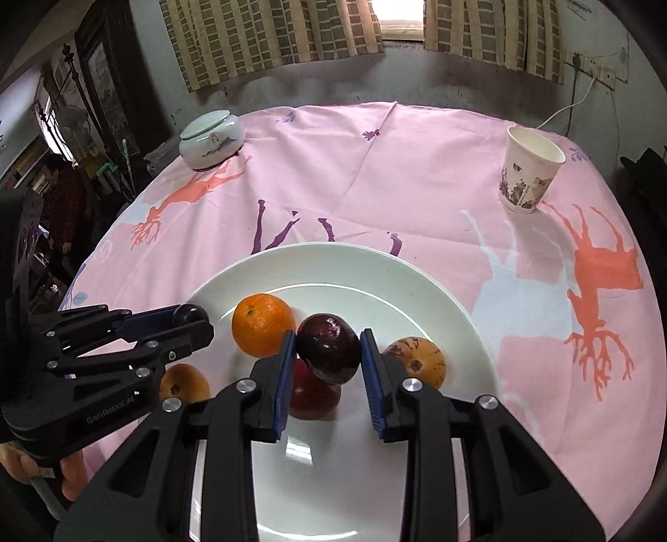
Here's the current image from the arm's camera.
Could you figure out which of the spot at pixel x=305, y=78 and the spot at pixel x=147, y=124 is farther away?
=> spot at pixel x=147, y=124
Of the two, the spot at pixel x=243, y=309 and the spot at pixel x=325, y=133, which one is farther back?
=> spot at pixel x=325, y=133
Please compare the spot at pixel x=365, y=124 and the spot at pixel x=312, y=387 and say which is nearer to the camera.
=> spot at pixel x=312, y=387
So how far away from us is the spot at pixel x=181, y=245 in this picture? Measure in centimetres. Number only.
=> 29.1
